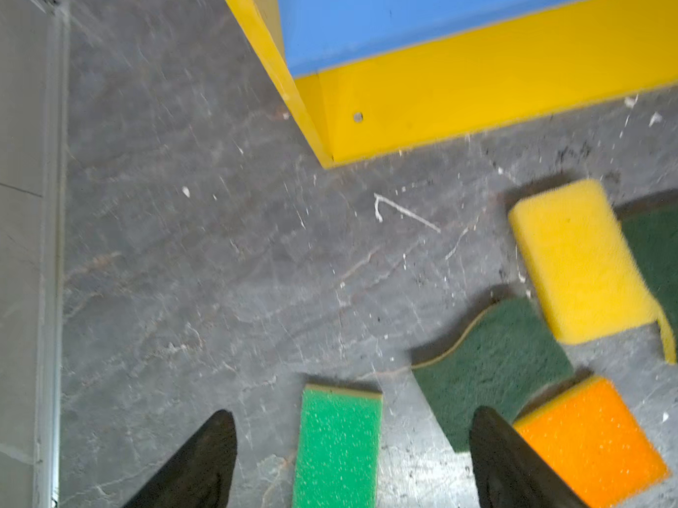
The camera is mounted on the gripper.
**Question:** If this image had been mistakenly mirrored left-to-right, on which side of the bright green sponge seen at (339, 435) would the orange sponge seen at (582, 431) appear, right or left?
**Answer:** Left.

**Question:** If a divider is placed between the bright green sponge seen at (339, 435) and the plain yellow rectangular foam sponge seen at (595, 298), on which side of it in the image does the plain yellow rectangular foam sponge seen at (595, 298) end up, right or left?
**Answer:** Right.

**Question:** To centre the orange sponge seen at (582, 431) by extending the frame, which side should I extend, left or right?
**Answer:** Right.

**Question:** Seen from the wrist camera, if the plain yellow rectangular foam sponge seen at (595, 298) were carried over to a box held by the gripper, which way would the plain yellow rectangular foam sponge seen at (595, 298) move, left or right?
**Answer:** Left.

